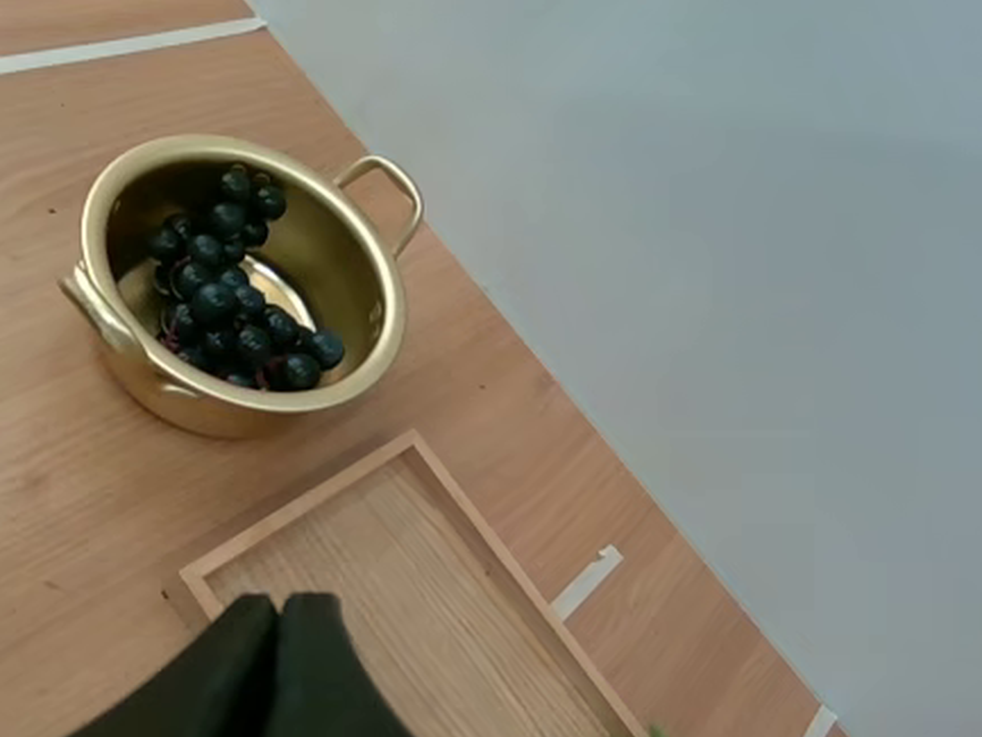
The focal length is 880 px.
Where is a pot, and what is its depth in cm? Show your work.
Location: (325, 266)
Endpoints: (218, 437), (255, 146)
Size in the image = √((255 - 218)² + (437 - 146)²) = 293 px
True size ≈ 15.8 cm
Depth = focal length · true size / size in the image = 880 · 15.8 / 293 = 47.5 cm
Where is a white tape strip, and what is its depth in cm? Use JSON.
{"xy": [3, 64], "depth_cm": 51.7}
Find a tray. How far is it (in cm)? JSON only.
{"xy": [472, 658], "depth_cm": 44.4}
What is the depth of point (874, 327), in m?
0.444
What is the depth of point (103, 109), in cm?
53.5
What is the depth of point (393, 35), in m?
0.578
